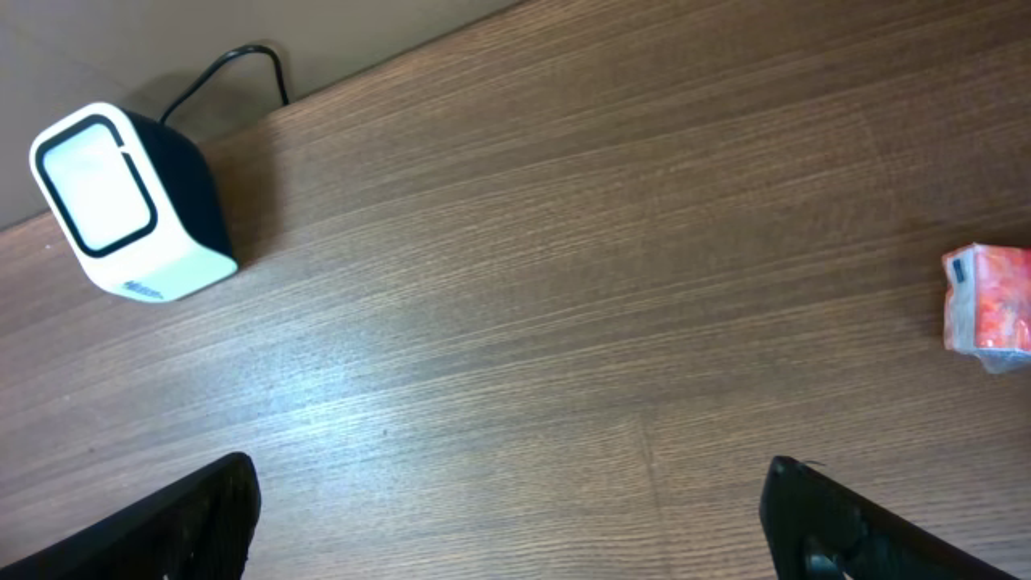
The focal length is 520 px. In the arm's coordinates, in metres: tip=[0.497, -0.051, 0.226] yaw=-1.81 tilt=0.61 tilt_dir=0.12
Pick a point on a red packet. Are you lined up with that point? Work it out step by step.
Red packet: at (986, 268)
Going straight down, the gripper lands at: (602, 395)
Gap right in the image ≈ 0.188 m
Gap up in the image ≈ 0.066 m
Image right, in the arm's axes = (cos(yaw), sin(yaw)) = (cos(-1.81), sin(-1.81)) = (-0.237, -0.972)
Image up, in the arm's axes = (-sin(yaw), cos(yaw)) = (0.972, -0.237)
Move = gap right · image right + gap up · image up = 0.188 · (-0.237, -0.972) + 0.066 · (0.972, -0.237) = (0.020, -0.198) m
New position = tip + move = (0.497, -0.051) + (0.020, -0.198) = (0.517, -0.249) m
Length of the move = √(0.020² + (-0.198)²) = 0.199 m
Lined up (within 0.02 m)? 0.199 ≥ 0.02, so no
